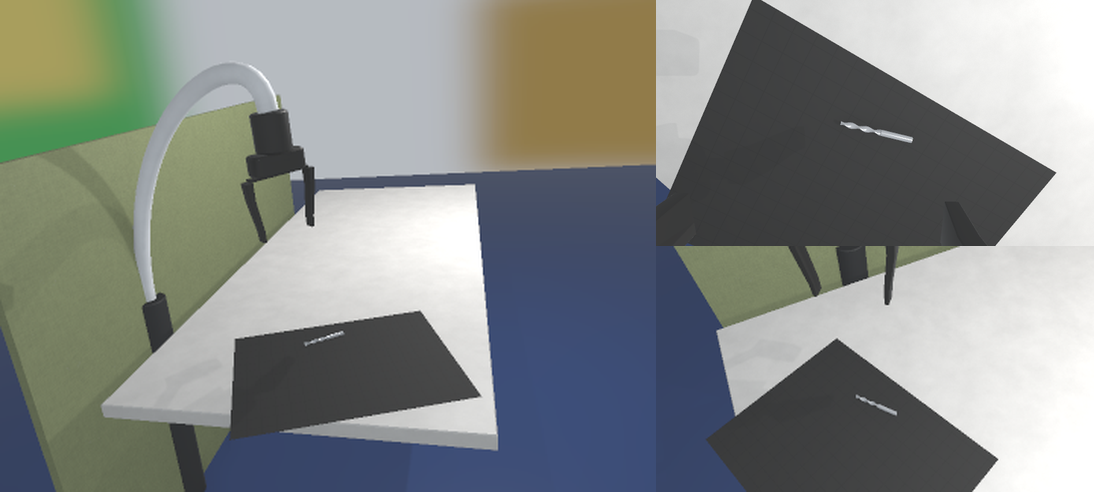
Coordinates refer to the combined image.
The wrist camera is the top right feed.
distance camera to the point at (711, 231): 16 inches.
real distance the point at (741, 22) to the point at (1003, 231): 17 inches.
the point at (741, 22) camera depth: 13 inches.
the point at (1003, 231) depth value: 17 inches.
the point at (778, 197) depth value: 16 inches.
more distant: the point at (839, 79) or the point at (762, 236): The point at (762, 236).
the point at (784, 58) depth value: 14 inches.
